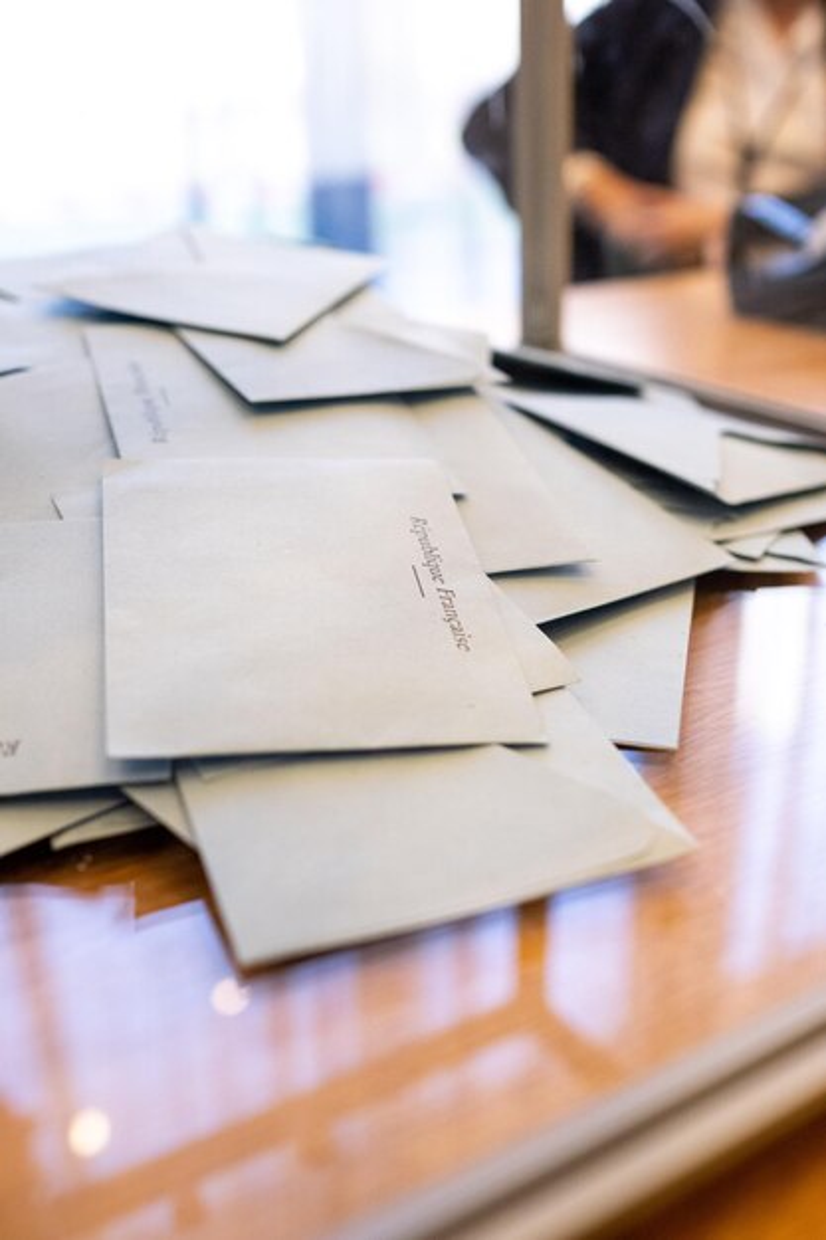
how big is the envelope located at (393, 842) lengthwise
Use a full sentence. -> Taking its longest dimension, the envelope located at (393, 842) measures about 5.2 in.
